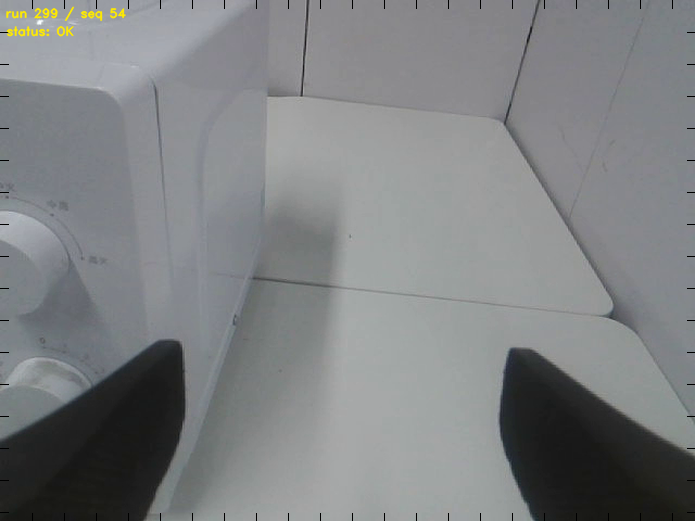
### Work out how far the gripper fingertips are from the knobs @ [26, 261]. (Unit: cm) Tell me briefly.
Around 14.0 cm to the knobs @ [26, 261].

